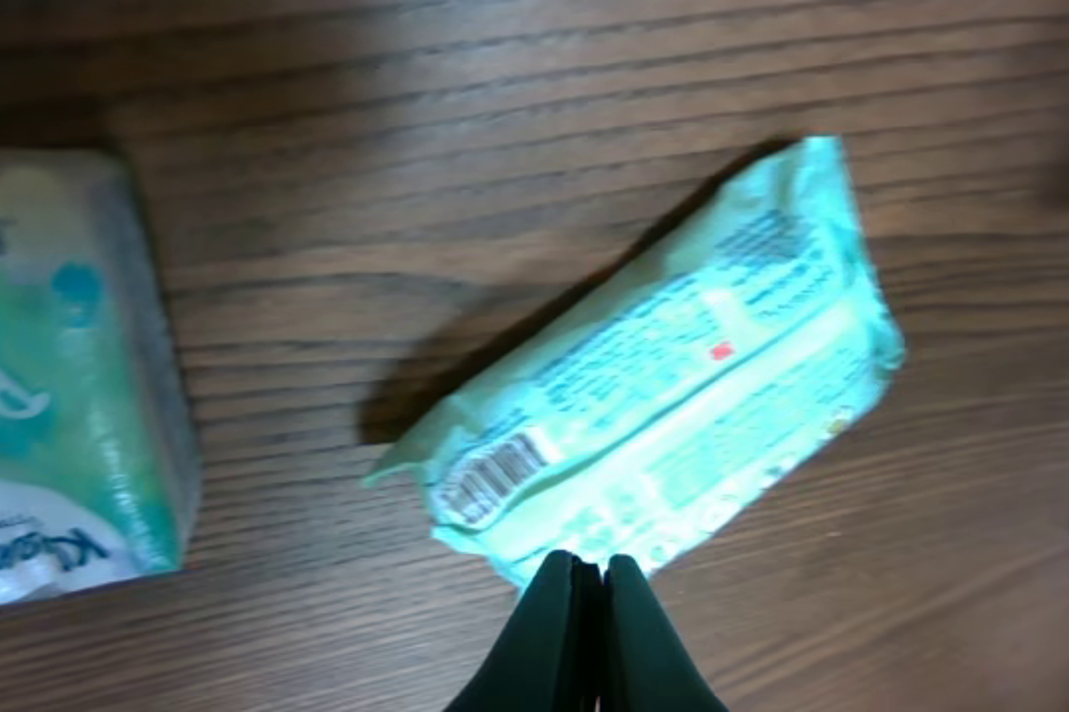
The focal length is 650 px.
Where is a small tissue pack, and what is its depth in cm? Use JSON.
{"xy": [54, 376], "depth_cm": 9.9}
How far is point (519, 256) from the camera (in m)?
0.144
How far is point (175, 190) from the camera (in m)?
0.117
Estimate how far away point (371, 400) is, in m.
0.147
